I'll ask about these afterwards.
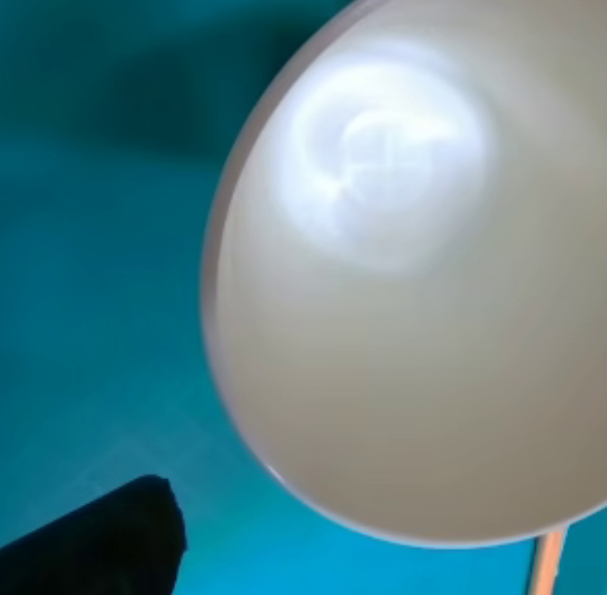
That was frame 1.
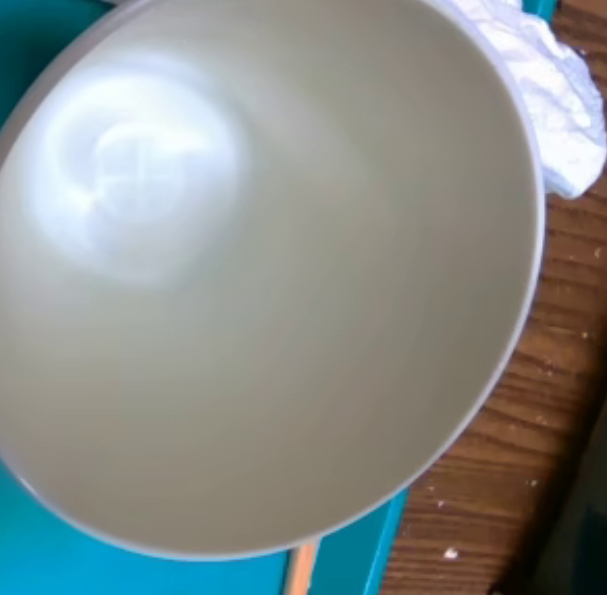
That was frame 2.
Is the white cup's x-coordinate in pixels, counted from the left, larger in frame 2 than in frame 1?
no
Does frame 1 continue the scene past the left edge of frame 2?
yes
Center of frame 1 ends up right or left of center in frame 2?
left
